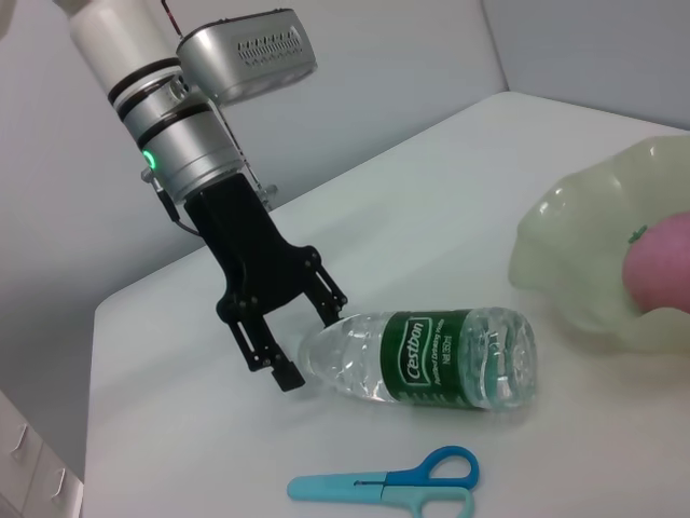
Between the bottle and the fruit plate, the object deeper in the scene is the fruit plate.
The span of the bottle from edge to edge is 56 mm.
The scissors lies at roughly 371 mm from the camera.
